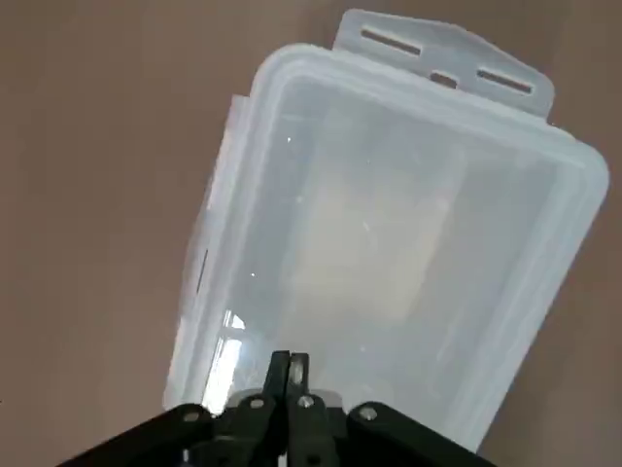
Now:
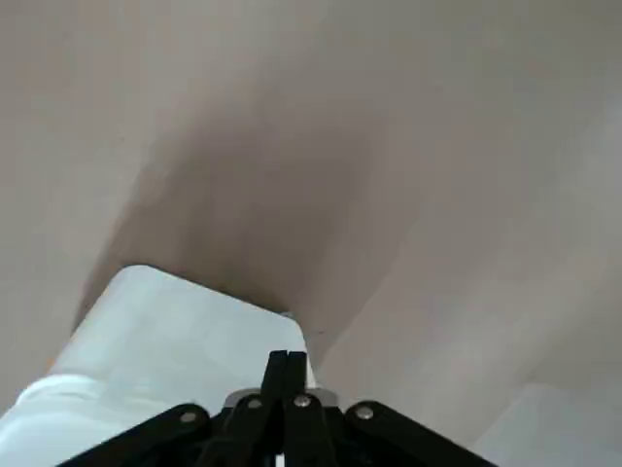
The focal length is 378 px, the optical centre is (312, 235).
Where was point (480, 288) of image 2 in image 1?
out of view
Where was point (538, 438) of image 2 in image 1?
out of view
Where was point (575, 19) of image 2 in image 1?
out of view
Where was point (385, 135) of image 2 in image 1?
out of view
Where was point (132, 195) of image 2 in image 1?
[302, 31]
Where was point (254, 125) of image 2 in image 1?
out of view
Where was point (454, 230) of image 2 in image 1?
[621, 5]
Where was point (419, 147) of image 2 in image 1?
out of view
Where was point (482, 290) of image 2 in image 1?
out of view
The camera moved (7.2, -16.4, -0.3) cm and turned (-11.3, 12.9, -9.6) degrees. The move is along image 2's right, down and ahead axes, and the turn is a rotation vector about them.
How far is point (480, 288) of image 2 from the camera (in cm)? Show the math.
Match in image 1: out of view, so can't triangulate
Depth by eye ≈ 28.5 cm
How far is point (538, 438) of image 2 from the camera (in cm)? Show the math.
Match in image 1: out of view, so can't triangulate
Depth by eye ≈ 38.5 cm
